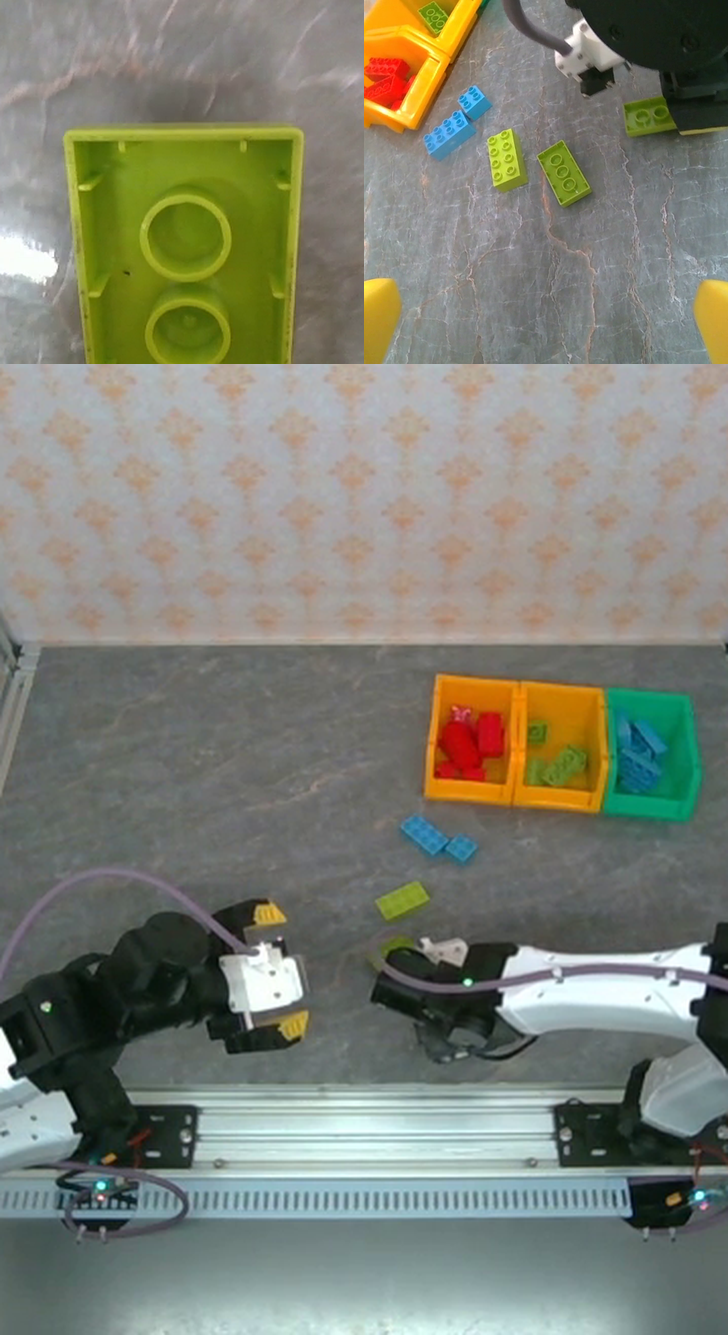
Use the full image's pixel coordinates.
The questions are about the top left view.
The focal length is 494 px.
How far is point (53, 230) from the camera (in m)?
0.090
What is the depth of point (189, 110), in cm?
8.6
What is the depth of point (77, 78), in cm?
8.4
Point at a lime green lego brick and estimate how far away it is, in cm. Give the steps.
Pixel: (185, 313)
Edge pixels: (82, 315), (291, 315)
Apparent size = 291 − 82 = 209 px
Physical size ≈ 3.2 cm
Distance = focal length × physical size / apparent size = 494 × 3.2 / 209 = 7.6 cm
